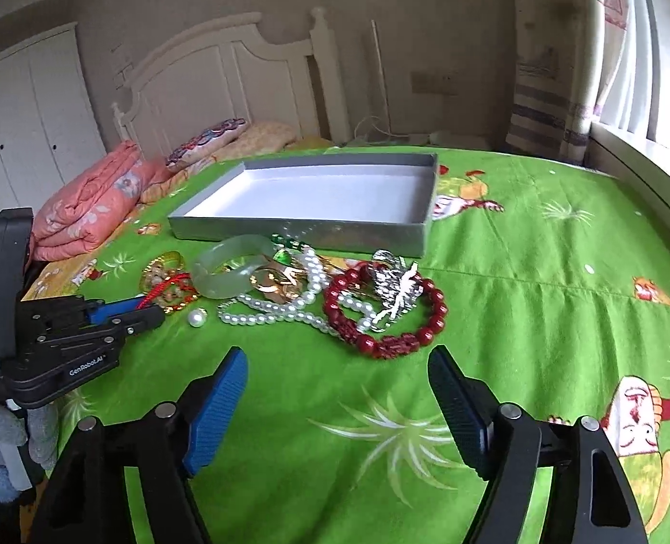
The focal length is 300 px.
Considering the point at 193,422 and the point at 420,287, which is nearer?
the point at 193,422

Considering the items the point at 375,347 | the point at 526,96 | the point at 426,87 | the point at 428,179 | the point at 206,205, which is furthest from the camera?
the point at 426,87

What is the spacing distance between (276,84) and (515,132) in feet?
3.008

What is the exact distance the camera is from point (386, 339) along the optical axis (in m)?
0.164

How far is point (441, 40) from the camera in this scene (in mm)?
749

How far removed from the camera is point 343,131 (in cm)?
107.8

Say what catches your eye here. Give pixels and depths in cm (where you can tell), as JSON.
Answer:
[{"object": "green cartoon-print bedspread", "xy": [527, 295], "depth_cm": 17.7}, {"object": "silver butterfly brooch", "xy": [394, 290], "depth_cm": 19.5}, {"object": "dark red bead bracelet", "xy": [385, 312]}]

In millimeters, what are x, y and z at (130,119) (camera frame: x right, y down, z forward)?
(-1304, -978, 1362)

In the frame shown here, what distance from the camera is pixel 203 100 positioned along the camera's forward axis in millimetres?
1162

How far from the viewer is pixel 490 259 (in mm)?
214

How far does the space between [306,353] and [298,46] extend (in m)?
1.171

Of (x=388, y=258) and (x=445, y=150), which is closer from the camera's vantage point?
(x=388, y=258)

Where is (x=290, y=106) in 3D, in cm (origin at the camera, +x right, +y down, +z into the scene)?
(-18.5, -68.8, 108.0)

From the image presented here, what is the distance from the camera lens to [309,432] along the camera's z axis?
0.139 metres

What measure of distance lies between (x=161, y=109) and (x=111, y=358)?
1679mm

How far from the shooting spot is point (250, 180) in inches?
16.95

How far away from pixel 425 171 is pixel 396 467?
1.056 ft

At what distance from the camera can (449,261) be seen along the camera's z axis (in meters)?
0.220
